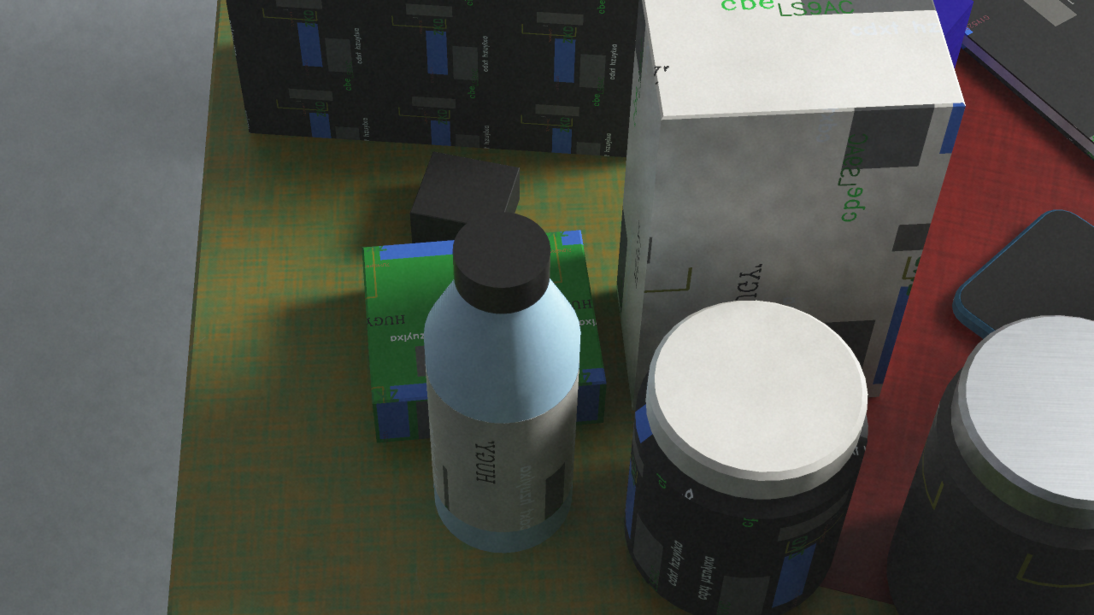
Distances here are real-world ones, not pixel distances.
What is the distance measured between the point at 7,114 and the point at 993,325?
119.8 centimetres

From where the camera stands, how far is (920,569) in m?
0.578

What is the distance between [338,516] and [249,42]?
20.3cm

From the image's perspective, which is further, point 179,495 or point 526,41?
point 526,41

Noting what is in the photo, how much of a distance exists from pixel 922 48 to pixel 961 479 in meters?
0.139

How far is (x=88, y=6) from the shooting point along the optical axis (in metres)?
1.737

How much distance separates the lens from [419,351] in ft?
2.123

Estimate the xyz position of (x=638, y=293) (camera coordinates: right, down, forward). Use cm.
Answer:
(3.3, -0.5, 62.2)

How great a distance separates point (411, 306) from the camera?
0.660 metres

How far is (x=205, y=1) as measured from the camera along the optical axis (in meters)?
1.745

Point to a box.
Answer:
(783,165)

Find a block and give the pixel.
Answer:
[461,196]

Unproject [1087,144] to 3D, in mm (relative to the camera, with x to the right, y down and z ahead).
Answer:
(234, -70, 749)

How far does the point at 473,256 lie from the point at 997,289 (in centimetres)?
26.2

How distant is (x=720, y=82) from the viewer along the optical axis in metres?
0.546

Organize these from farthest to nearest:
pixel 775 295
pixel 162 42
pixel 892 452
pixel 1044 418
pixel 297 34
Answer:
pixel 162 42 → pixel 297 34 → pixel 892 452 → pixel 775 295 → pixel 1044 418

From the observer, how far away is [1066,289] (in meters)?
0.694

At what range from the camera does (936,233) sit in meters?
0.722

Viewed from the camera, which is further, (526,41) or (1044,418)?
(526,41)
